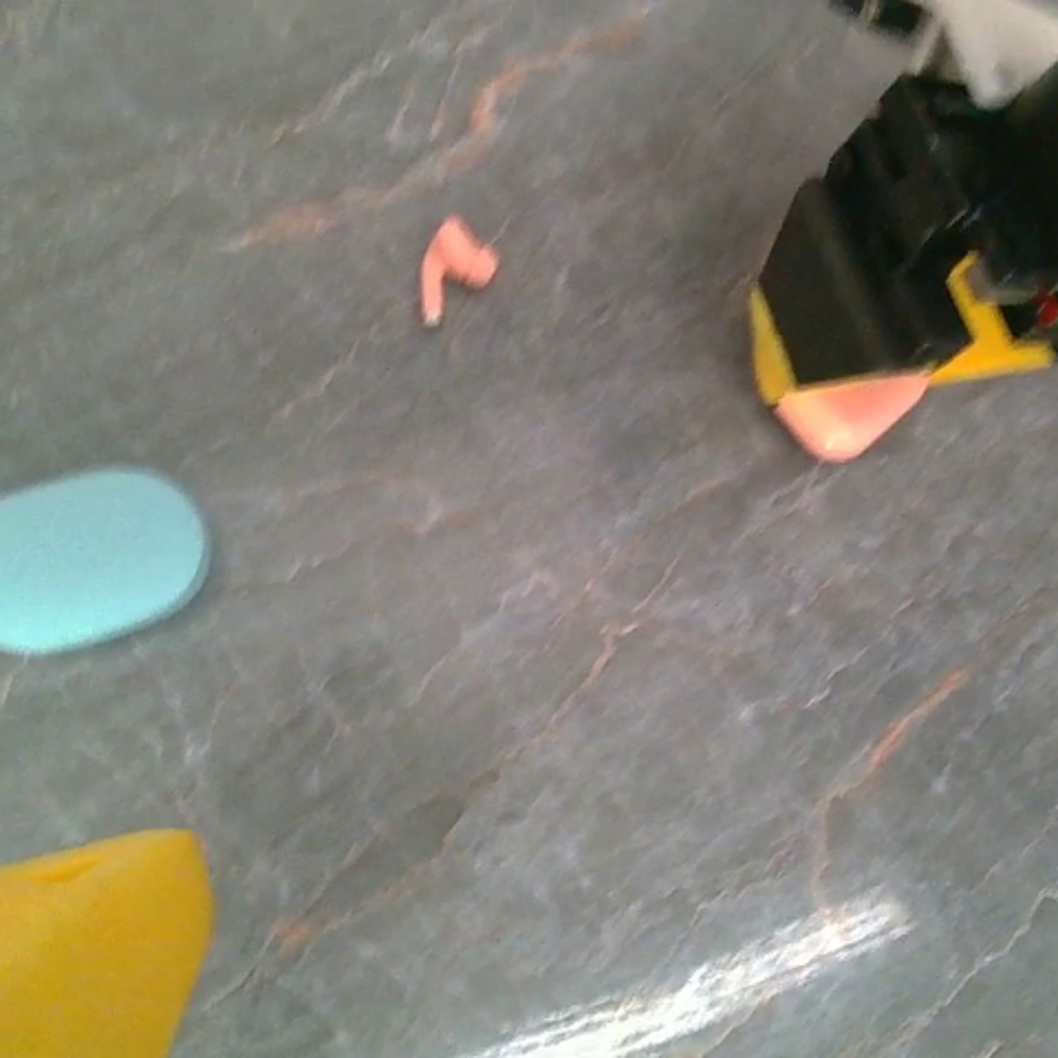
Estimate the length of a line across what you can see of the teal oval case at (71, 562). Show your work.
Actual span ~ 4.2 cm
Edges: (45, 483), (98, 642)
Span in pixels = sqrt((98 - 45)**2 + (642 - 483)**2) = 168 px
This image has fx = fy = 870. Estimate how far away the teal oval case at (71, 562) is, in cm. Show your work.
Distance from the camera = focal length * actual span / span in pixels = 870 * 4.2 / 168 = 21.8 cm
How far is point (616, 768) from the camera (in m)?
0.272
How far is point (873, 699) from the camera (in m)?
0.303
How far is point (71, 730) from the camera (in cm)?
22.9
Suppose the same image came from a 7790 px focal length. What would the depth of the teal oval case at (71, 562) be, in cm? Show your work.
Distance from the camera = focal length * actual span / span in pixels = 7790 * 4.2 / 168 = 194.8 cm
